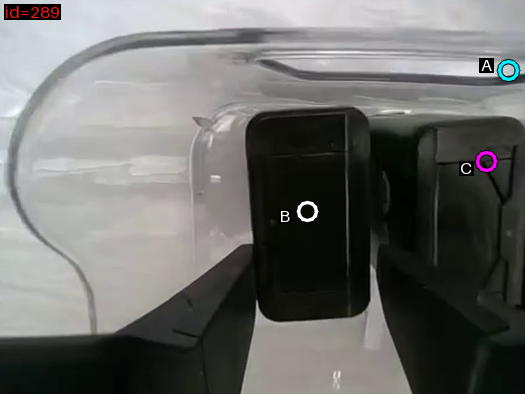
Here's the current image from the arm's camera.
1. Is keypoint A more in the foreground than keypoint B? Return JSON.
{"estimate": false}
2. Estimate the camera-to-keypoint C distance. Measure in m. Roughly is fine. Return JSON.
{"estimate_m": 0.11}
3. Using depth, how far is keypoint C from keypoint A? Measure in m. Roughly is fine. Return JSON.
{"estimate_m": 0.09}
